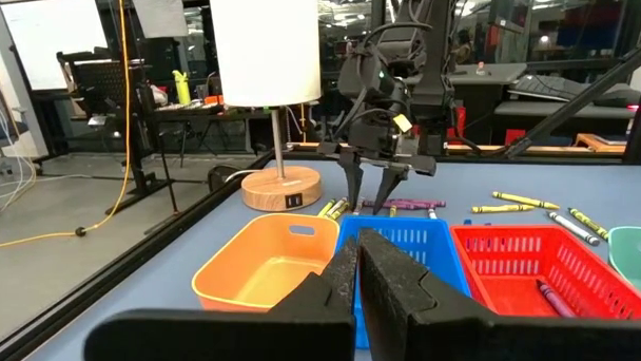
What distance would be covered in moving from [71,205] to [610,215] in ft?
11.20

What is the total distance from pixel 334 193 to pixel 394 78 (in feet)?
0.70

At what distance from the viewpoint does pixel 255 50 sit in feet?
1.52

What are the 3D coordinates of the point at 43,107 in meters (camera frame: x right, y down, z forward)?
(-3.219, -0.852, 3.917)

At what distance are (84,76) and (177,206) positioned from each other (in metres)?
1.06

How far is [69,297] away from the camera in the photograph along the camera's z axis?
0.35m

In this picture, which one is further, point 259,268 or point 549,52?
point 549,52

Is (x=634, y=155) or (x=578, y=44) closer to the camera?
(x=634, y=155)

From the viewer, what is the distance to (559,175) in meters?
0.61

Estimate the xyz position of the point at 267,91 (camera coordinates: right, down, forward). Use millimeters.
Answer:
(-75, -125, 482)

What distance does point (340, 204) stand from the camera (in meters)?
0.55

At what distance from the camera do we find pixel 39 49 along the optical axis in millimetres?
3546

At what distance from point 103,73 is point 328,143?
2.18 meters

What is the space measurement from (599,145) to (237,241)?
82.8cm

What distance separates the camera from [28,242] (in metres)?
2.24

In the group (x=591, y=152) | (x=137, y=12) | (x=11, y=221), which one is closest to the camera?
(x=591, y=152)

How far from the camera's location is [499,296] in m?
0.33

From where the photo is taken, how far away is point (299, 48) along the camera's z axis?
481 mm

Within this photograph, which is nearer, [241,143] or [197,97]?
[197,97]

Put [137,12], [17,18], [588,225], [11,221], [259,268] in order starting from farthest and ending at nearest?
[17,18] → [11,221] → [137,12] → [588,225] → [259,268]

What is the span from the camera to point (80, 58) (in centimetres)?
219.5

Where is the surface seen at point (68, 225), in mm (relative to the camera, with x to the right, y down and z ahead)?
(-1842, 327, 2443)

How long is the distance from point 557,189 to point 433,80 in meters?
0.29
